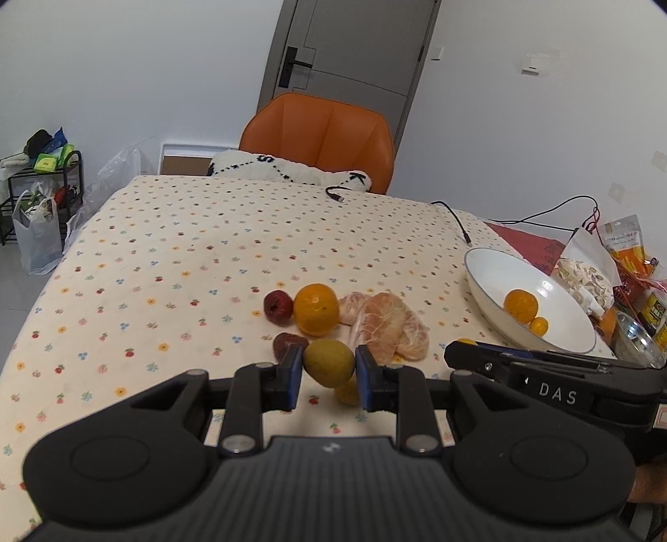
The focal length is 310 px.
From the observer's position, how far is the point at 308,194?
519mm

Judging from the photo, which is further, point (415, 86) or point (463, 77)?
point (415, 86)

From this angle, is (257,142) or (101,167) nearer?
(257,142)

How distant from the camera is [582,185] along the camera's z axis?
30.48 inches

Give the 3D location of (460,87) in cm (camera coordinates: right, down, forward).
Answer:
(64.4, -93.1, 129.1)

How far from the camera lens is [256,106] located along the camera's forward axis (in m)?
1.476

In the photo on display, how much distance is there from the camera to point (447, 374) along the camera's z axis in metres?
0.240

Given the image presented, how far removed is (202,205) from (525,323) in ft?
1.424

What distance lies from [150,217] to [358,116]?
0.790 m

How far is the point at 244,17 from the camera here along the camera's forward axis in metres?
1.162

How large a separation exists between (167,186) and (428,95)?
1623 millimetres

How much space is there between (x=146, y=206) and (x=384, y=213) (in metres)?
0.378

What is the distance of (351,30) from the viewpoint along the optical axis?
1.342m

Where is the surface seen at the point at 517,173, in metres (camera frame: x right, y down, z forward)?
(0.730, -0.391, 1.048)

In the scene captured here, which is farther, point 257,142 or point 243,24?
point 243,24

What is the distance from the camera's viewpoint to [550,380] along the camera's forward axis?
12.0 centimetres

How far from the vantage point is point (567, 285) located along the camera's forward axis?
462 millimetres
